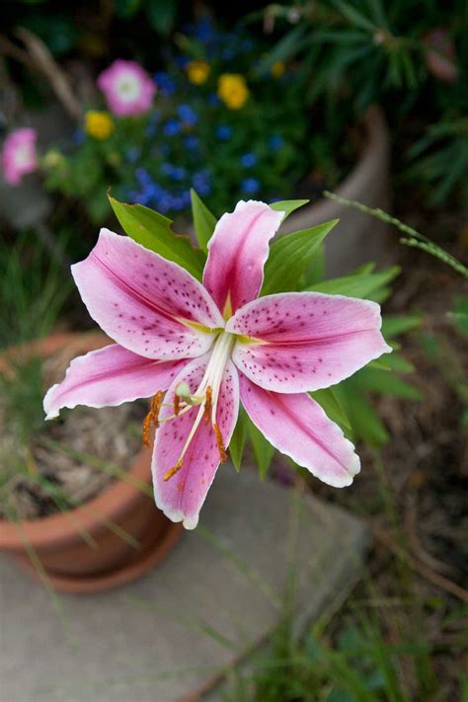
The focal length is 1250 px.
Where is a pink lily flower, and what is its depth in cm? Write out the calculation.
Position in the image: (216, 354)
Edges: (92, 316), (338, 381)
Size in the image = sqrt((338 - 92)^2 + (381 - 316)^2) = 254 px
True size: about 12.6 cm
Depth = focal length * true size / size in the image = 1250 * 12.6 / 254 = 62.0 cm
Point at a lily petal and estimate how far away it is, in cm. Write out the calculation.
Position in the image: (199, 449)
Edges: (172, 520), (207, 354)
Size in the image = sqrt((207 - 172)^2 + (520 - 354)^2) = 170 px
True size: about 8.4 cm
Depth = focal length * true size / size in the image = 1250 * 8.4 / 170 = 61.8 cm
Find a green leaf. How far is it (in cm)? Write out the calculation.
Position in the image: (158, 235)
Edges: (109, 198), (202, 269)
Size in the image = sqrt((202 - 109)^2 + (269 - 198)^2) = 117 px
True size: about 6.0 cm
Depth = focal length * true size / size in the image = 1250 * 6.0 / 117 = 64.1 cm
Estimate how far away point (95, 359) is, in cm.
63.3
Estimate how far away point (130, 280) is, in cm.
61.3
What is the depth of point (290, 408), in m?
0.616
